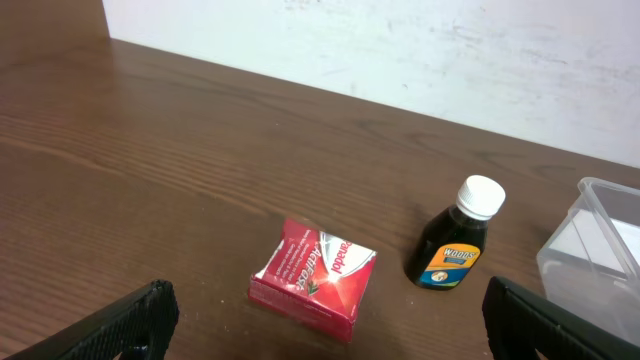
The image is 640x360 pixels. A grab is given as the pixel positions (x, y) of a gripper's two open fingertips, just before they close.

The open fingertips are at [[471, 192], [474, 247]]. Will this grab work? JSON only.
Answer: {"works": true}

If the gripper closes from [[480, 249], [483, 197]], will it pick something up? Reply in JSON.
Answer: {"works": true}

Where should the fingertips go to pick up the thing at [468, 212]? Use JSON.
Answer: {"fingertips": [[428, 198], [511, 239]]}

